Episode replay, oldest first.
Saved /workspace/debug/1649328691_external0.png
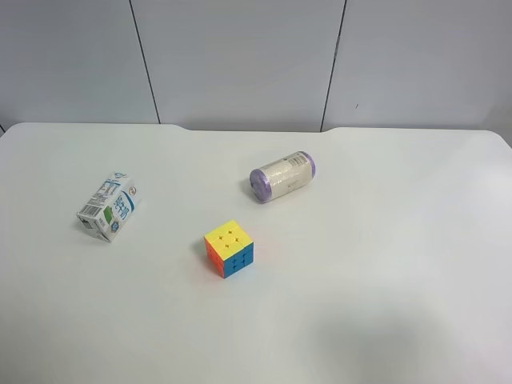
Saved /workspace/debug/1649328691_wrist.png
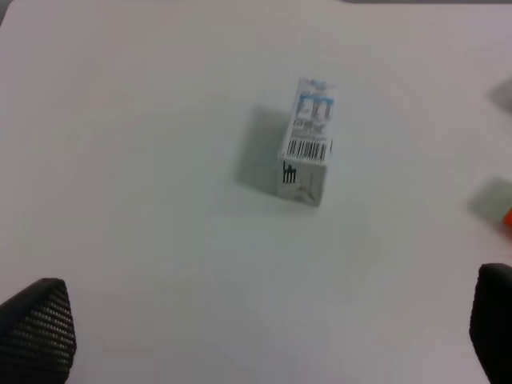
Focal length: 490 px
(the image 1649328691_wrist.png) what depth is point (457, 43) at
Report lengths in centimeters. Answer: 58.9 cm
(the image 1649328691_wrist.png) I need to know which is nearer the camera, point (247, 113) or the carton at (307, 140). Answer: the carton at (307, 140)
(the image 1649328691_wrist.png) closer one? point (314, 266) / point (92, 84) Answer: point (314, 266)
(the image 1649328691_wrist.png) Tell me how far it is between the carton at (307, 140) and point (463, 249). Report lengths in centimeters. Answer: 16.7 cm
